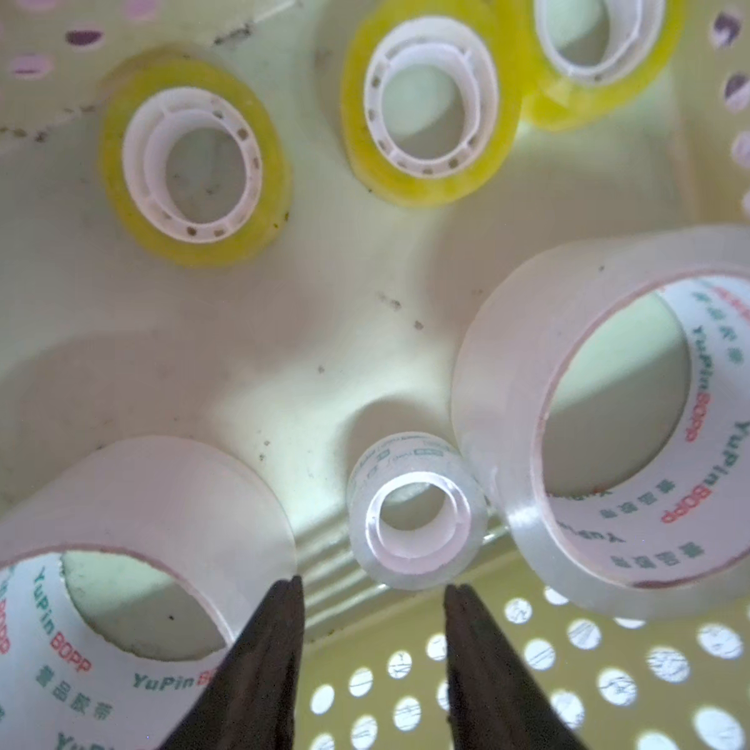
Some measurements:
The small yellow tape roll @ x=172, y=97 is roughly 0.05 m across.
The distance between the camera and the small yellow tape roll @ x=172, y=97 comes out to 0.11 m.
